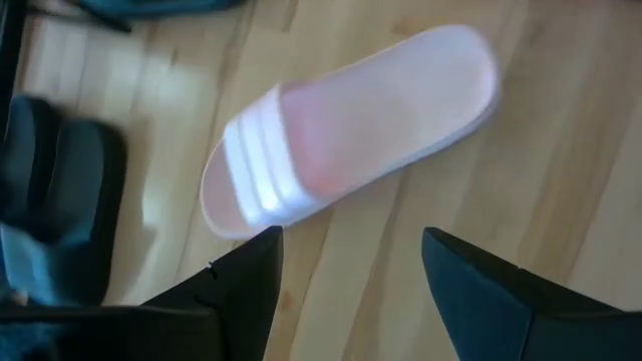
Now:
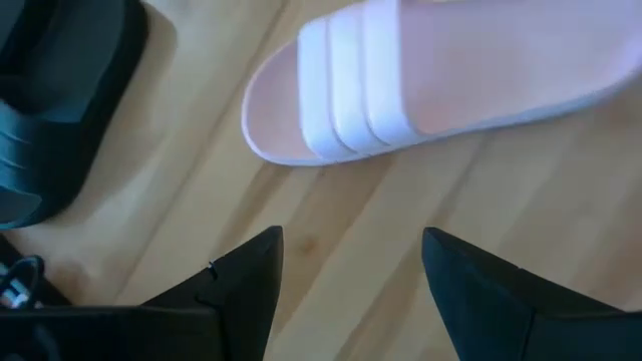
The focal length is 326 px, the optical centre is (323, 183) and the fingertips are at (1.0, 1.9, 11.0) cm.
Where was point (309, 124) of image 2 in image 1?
[245, 206]
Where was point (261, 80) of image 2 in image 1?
[208, 176]
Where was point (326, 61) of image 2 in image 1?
[244, 153]
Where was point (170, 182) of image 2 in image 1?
[169, 268]
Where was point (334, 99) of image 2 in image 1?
[255, 183]
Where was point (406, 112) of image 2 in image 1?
[307, 184]
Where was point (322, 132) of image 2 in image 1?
[254, 211]
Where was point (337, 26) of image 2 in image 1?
[246, 123]
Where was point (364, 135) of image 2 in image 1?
[284, 207]
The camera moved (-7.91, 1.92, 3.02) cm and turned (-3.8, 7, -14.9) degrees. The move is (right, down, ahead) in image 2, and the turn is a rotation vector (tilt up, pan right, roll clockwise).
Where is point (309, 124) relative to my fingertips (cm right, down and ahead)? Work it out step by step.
Match in image 1: (245, 206)
Lens distortion: small
Without the rotation = (245, 206) rotated by (3.8, -7, 14.9) degrees = (201, 158)
Disparity in x = 201 − 309 = -108 px
Pixels from centre = 201 − 323 = -122 px
Depth = (focal length × move right − pixels from centre × move ahead) ÷ disparity = (326 × (-7.91) − (-122) × 3.02) ÷ (-108) = (-2578.66 − (-368.44)) ÷ (-108) = -2210.22 ÷ (-108) = 20.5 cm
Right of the camera = (x − centre x) × depth ÷ focal length = (309 − 323) × 20.5 ÷ 326 = -0.9 cm
Down from the camera = (y − centre y) × depth ÷ focal length = (124 − 183) × 20.5 ÷ 326 = -3.7 cm
Offset = (right, down, depth) − fingertips = (-0.9, -3.7, 20.5) − (1.0, 1.9, 11.0) = (-1.9, -5.6, 9.5) cm
Between the fingers? no
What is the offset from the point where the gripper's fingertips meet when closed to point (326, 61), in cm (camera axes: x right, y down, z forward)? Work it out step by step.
Match in image 1: (244, 153)
Lens distortion: small
Without the rotation = (244, 153) rotated by (3.8, -7, 14.9) degrees = (214, 104)
Disparity in x = 214 − 326 = -112 px
Pixels from centre = 214 − 323 = -109 px
Depth = (focal length × move right − pixels from centre × move ahead) ÷ disparity = (326 × (-7.91) − (-109) × 3.02) ÷ (-112) = (-2578.66 − (-329.18)) ÷ (-112) = -2249.48 ÷ (-112) = 20.1 cm
Right of the camera = (x − centre x) × depth ÷ focal length = (326 − 323) × 20.1 ÷ 326 = 0.2 cm
Down from the camera = (y − centre y) × depth ÷ focal length = (61 − 183) × 20.1 ÷ 326 = -7.5 cm
Offset = (right, down, depth) − fingertips = (0.2, -7.5, 20.1) − (1.0, 1.9, 11.0) = (-0.8, -9.4, 9.1) cm
Between the fingers? no
